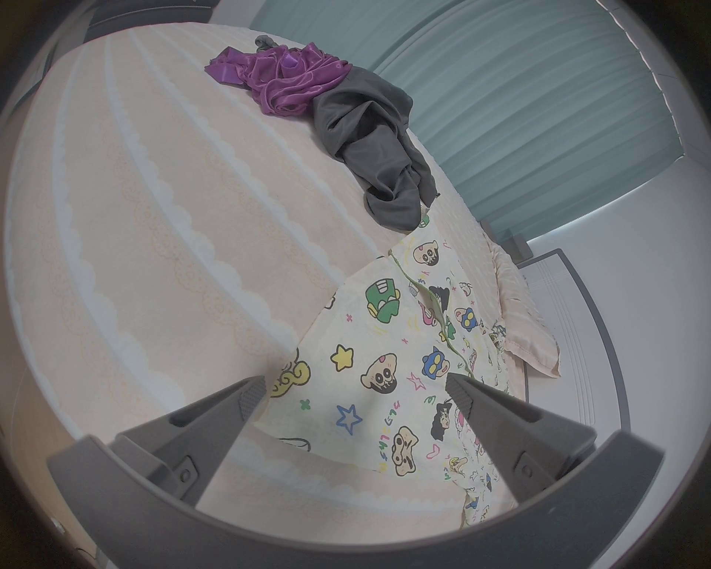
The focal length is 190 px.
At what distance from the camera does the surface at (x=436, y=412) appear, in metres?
Maybe 0.199m.

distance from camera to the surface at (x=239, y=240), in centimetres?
About 12.8cm.

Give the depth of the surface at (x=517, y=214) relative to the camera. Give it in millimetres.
The depth is 1197mm.

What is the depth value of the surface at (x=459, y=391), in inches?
Roughly 2.9in from the viewpoint.

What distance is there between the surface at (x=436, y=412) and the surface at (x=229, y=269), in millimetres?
About 265mm, straight-line.

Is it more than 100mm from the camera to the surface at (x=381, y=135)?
Yes.

